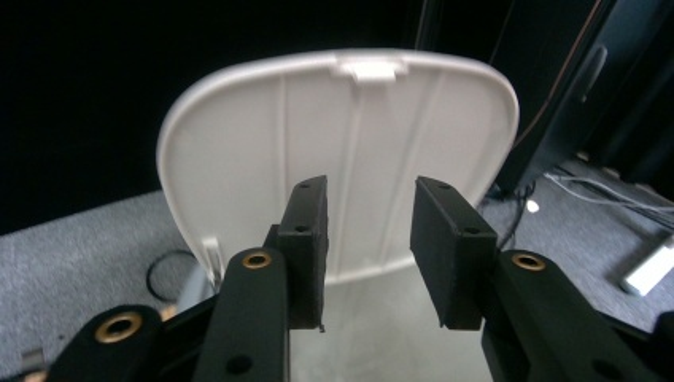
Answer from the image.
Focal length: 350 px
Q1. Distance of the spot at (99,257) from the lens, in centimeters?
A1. Roughly 120.6cm from the viewpoint.

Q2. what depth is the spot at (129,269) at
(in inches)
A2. It's roughly 46.4in from the lens.

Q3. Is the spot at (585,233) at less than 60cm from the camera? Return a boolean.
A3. False

